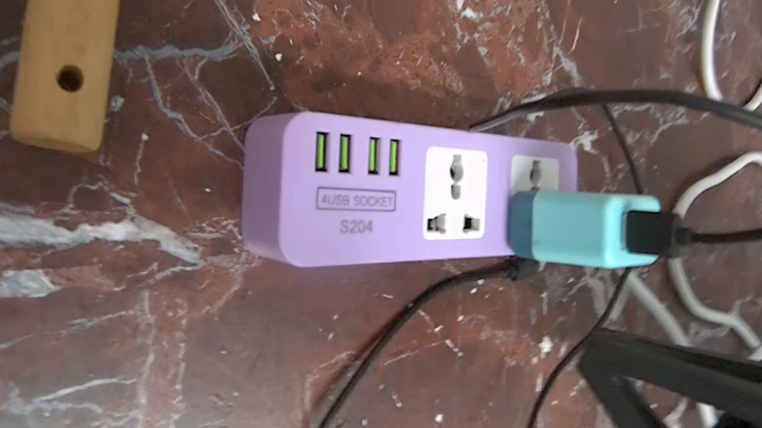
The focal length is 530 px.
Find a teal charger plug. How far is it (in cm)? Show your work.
Location: (562, 227)
Endpoints: (587, 266), (590, 193)
Size in the image = sqrt((590 - 587)**2 + (266 - 193)**2) = 73 px
True size ~ 2.6 cm
Distance from the camera = focal length * true size / size in the image = 530 * 2.6 / 73 = 18.9 cm
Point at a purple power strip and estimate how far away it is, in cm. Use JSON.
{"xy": [356, 190], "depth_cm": 18.7}
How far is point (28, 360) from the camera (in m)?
0.159
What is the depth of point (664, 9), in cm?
36.1
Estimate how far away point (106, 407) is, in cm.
17.2
